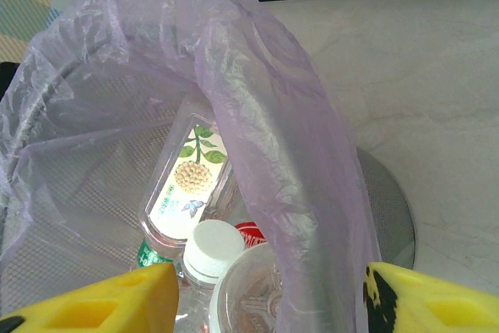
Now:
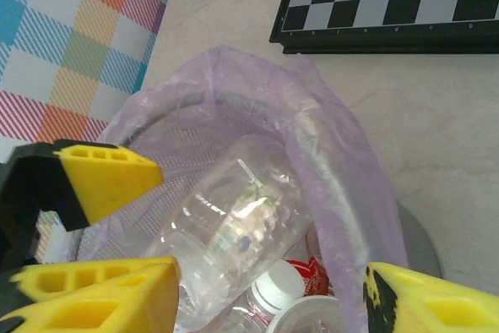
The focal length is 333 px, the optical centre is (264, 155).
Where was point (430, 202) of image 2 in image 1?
[396, 153]
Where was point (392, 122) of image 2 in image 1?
[355, 70]
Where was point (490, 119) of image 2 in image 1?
[457, 61]
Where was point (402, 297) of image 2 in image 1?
on the gripper
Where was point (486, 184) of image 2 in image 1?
[453, 131]
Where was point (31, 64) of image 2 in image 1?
out of view
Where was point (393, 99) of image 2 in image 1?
[356, 45]
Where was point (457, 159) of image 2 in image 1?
[423, 106]
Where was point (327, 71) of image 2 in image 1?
[286, 19]
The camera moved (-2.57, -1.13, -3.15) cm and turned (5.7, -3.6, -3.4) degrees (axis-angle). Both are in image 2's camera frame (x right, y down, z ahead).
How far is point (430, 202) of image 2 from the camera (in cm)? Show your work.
Same point in image 1: (396, 153)
Lens distortion: small
Without the rotation = (396, 153) rotated by (-5.7, 3.6, 3.4) degrees = (421, 195)
Parallax in x = 421 - 430 = -9 px, too small to triangulate
Depth by eye ~ 37.2 cm
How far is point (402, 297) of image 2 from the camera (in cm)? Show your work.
Same point in image 1: it moves with the camera, so can't triangulate
Depth by eye ~ 6.9 cm
